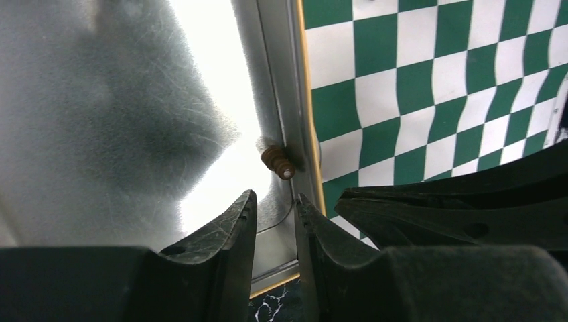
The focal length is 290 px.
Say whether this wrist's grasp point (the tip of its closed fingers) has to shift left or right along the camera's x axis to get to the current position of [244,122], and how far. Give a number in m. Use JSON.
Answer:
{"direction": "left", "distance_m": 0.019}

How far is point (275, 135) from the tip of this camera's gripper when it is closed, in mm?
56

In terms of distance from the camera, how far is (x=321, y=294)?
6.2cm

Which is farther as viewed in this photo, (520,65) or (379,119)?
(520,65)

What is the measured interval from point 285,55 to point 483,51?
0.197 m

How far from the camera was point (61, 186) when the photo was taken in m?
0.155

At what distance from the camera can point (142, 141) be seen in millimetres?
162

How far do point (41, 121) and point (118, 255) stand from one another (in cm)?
15.0

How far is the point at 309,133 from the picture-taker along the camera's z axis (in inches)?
6.35

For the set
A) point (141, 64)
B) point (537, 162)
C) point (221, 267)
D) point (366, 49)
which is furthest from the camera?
point (366, 49)

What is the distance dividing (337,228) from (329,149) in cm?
12.4

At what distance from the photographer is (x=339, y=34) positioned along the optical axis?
0.187 m

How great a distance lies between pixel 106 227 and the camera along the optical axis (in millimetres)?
172

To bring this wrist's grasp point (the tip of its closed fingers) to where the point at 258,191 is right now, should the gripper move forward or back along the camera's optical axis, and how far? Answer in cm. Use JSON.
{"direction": "forward", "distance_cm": 5.4}

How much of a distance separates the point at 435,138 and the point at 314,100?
0.131 m

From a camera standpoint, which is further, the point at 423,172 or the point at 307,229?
the point at 423,172

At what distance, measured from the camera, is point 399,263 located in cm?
3.3

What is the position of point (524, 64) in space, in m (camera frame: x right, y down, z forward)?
(0.230, -0.093, 0.267)

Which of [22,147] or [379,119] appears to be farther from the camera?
[379,119]

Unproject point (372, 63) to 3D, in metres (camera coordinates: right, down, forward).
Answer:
(0.066, -0.071, 0.204)

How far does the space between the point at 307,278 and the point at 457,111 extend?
238 millimetres

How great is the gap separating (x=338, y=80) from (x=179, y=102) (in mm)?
105

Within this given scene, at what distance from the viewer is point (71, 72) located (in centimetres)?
13.9

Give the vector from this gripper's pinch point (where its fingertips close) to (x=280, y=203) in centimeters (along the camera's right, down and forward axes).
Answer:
(0.4, 1.2, 6.5)

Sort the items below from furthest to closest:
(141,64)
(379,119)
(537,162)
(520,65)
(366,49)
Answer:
1. (520,65)
2. (379,119)
3. (366,49)
4. (141,64)
5. (537,162)

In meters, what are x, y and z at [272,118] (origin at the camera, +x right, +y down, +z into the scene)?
(-0.004, -0.029, 0.187)

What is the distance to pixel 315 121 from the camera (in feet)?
0.663
